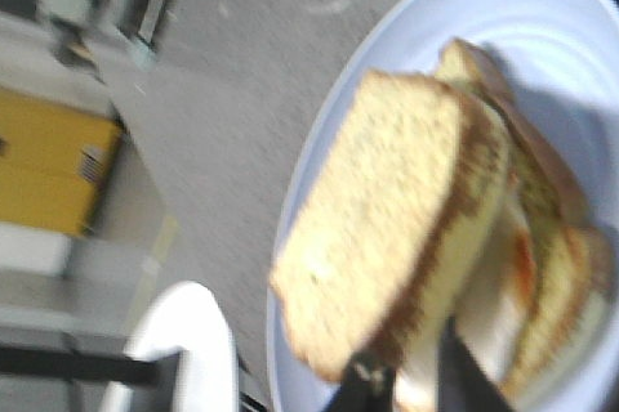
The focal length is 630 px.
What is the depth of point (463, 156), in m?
0.176
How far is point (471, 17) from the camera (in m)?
0.257
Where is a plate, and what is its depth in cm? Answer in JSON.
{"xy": [525, 5], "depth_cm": 22.9}
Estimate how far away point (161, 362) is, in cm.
90.9
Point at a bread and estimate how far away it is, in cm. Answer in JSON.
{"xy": [370, 272], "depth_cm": 19.4}
